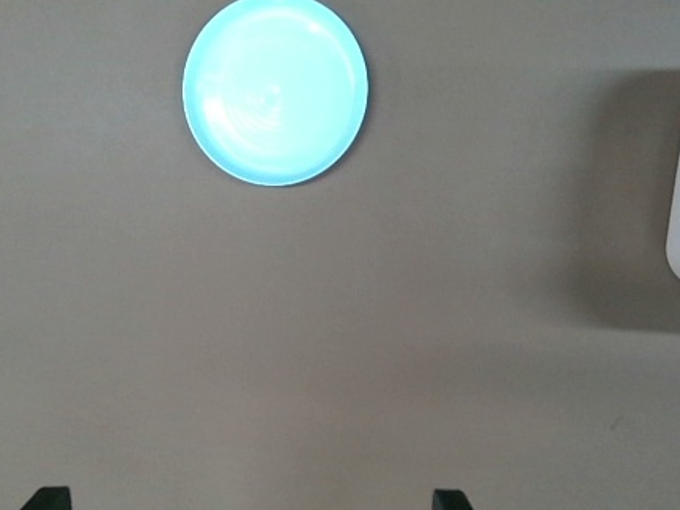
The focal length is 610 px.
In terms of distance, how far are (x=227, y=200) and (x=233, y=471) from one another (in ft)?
1.017

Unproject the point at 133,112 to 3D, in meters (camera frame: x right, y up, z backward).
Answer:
(-0.218, 0.150, -0.635)

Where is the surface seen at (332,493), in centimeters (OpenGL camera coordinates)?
(-0.8, -27.3, -68.5)

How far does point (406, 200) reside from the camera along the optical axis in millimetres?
643

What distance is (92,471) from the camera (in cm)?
68.8

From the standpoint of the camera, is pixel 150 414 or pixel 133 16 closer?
pixel 133 16

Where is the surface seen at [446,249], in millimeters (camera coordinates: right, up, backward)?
(109, 5, -648)

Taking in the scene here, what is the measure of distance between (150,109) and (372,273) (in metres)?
0.290

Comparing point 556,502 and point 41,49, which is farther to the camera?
point 556,502

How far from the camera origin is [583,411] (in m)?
0.668

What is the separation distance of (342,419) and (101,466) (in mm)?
293

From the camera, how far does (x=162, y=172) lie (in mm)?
643

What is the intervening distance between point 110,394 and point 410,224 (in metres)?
0.387

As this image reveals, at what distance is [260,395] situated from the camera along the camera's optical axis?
0.672 m

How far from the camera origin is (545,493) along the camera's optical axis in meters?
0.680

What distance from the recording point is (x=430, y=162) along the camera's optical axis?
63.8 cm

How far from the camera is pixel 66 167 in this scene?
64.4 centimetres

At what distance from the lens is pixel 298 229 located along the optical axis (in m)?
0.648

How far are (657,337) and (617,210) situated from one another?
0.464 ft

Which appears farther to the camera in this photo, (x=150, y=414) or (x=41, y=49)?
(x=150, y=414)

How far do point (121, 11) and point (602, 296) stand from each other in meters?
0.575
